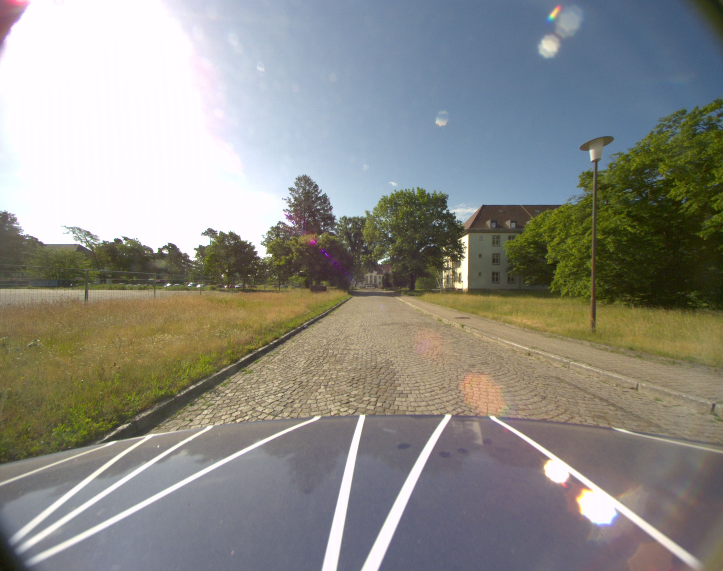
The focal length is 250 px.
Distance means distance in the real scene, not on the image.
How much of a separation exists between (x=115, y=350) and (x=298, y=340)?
14.0ft

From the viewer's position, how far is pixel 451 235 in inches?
1545

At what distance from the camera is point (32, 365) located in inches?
154

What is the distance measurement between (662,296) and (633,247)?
4915mm

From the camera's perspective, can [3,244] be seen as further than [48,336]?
Yes

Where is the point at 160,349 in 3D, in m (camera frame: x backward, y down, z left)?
(-5.20, 1.25, 4.14)

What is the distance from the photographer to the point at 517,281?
157ft

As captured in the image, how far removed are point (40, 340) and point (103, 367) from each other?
1.73 meters

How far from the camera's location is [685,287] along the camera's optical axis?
48.7 feet

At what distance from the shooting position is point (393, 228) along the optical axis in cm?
4283

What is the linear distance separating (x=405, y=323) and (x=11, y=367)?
10252 mm

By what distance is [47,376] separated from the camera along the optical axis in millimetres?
3753

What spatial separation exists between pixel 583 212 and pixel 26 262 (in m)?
119

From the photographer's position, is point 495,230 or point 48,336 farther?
point 495,230

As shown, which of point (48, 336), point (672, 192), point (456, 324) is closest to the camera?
point (48, 336)

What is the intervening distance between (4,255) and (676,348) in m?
118

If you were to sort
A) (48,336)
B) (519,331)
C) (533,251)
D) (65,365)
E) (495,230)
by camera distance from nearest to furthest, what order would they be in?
(65,365)
(48,336)
(519,331)
(533,251)
(495,230)

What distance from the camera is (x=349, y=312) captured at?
54.4ft

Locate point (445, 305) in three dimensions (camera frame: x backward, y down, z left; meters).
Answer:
(-18.14, 1.24, -5.88)

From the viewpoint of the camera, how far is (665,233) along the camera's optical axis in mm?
16233

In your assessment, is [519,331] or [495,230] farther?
[495,230]

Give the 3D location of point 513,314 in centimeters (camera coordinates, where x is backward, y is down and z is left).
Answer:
(-1097, 115, -652)

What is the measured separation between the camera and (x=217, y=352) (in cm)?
536
